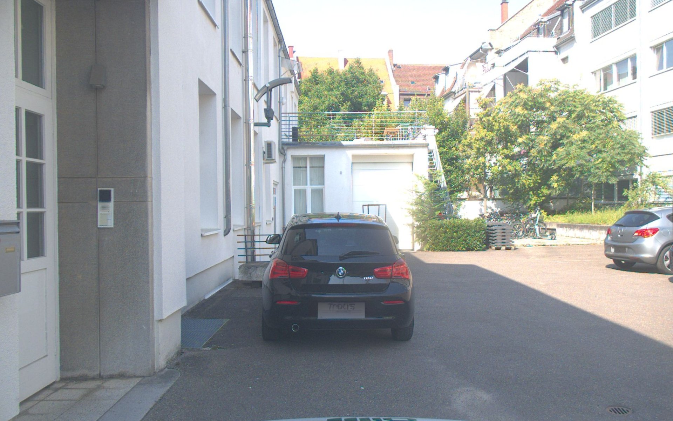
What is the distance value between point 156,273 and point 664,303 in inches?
314

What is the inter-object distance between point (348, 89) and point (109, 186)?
158 ft

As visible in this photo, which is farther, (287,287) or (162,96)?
(287,287)

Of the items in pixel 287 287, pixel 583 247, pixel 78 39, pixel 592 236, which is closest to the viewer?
pixel 78 39

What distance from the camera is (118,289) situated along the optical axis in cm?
500

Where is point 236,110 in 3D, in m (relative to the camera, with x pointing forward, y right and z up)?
(12.32, -2.29, 2.00)

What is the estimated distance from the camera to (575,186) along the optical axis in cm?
2937

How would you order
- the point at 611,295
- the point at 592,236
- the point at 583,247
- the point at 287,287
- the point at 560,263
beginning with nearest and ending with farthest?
the point at 287,287 < the point at 611,295 < the point at 560,263 < the point at 583,247 < the point at 592,236

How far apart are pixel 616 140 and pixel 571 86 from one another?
449 centimetres

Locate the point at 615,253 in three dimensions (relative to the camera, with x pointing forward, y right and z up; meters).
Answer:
(13.72, 6.62, -1.08)

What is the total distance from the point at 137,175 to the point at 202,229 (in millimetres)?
5453

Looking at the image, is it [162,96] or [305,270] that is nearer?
[162,96]

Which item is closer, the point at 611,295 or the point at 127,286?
the point at 127,286

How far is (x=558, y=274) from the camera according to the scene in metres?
12.8

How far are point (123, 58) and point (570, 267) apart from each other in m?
12.4

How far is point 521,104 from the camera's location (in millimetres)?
28028

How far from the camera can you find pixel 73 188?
16.2ft

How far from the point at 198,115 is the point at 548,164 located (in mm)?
21710

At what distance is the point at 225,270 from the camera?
1109 cm

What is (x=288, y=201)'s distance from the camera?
72.2 feet

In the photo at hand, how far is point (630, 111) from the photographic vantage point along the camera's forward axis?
29629 millimetres

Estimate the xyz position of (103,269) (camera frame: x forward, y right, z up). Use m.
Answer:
(5.01, -2.11, -0.52)

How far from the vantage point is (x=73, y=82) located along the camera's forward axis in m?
4.96
